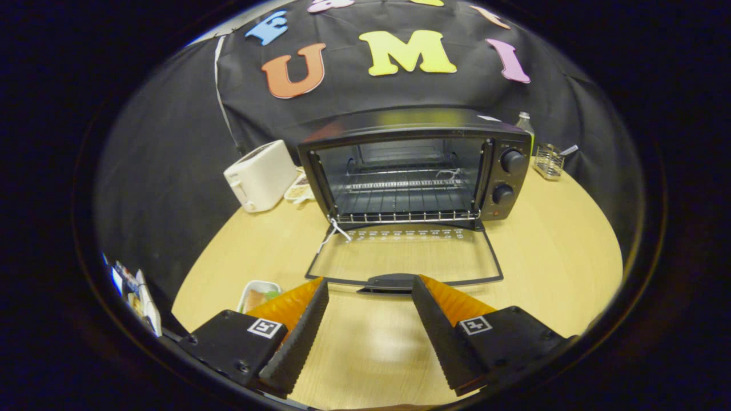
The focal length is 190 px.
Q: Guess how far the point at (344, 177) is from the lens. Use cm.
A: 37.5 cm.
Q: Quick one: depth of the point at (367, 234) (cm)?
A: 34.0 cm.
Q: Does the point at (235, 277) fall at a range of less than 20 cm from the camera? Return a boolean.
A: False
